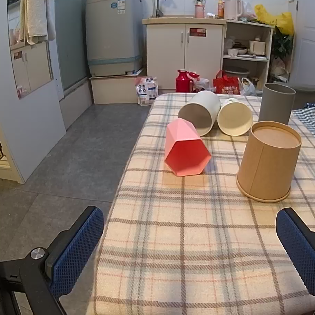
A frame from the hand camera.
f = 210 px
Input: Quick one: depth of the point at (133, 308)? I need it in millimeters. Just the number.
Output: 165
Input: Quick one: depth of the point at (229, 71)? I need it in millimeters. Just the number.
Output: 1811
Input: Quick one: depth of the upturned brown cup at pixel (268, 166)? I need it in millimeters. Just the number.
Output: 238
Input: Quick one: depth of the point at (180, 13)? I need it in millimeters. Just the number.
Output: 1852
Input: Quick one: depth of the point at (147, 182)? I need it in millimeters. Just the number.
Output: 316
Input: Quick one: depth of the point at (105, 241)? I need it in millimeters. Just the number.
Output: 234
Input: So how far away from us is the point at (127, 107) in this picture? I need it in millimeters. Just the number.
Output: 1935
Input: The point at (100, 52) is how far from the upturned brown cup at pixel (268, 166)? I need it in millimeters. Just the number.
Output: 1936
